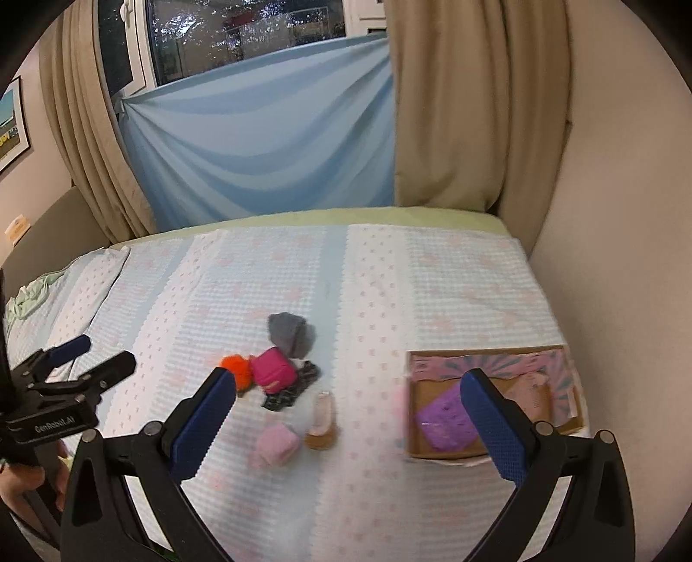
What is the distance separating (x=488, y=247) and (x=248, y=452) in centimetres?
79.1

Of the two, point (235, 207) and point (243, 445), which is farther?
point (235, 207)

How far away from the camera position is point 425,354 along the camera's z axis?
0.411m

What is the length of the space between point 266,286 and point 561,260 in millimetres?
919

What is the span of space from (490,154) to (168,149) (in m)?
1.283

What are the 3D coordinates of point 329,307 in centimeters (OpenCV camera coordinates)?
(-4.2, 3.5, 61.5)

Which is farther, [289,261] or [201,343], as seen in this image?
[289,261]

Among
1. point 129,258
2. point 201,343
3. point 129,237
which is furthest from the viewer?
point 129,237

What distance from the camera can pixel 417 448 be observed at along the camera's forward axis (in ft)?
1.257

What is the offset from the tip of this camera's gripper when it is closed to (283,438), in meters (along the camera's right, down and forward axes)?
(-0.111, 0.213, 0.266)

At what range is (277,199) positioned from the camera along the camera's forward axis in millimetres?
1086

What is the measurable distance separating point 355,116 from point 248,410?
97.4 cm

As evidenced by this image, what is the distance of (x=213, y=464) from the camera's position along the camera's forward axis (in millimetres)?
379

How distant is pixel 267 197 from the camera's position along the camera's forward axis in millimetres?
1078

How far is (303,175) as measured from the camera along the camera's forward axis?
100.8 centimetres

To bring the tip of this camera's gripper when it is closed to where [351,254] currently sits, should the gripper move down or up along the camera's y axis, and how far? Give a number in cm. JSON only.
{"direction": "up", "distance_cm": 13.7}

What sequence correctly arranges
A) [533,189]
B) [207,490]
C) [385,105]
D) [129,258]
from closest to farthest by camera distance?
[207,490]
[533,189]
[385,105]
[129,258]

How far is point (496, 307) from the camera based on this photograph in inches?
22.10

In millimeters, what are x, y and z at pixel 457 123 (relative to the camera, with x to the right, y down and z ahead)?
(327, -500, 628)

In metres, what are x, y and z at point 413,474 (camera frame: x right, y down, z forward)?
(0.110, 0.305, 0.360)

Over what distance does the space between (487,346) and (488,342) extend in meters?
0.012

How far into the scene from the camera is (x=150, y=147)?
84.5cm

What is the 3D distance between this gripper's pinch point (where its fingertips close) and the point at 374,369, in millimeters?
396

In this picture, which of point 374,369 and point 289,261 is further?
point 289,261

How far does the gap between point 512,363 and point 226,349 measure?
598mm

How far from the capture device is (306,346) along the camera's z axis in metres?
0.551

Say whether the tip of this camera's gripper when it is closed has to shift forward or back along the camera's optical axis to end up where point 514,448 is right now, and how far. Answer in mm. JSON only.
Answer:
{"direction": "back", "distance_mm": 67}
